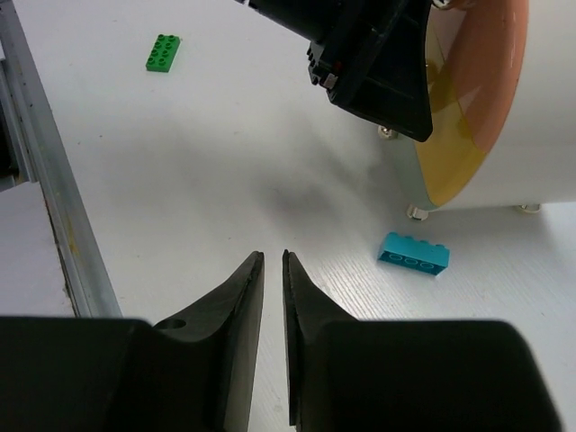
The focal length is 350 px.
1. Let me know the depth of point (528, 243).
15.0 in.
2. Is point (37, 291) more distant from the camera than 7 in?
yes
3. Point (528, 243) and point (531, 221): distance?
roughly 1.1 in
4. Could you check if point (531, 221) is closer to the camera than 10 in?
no
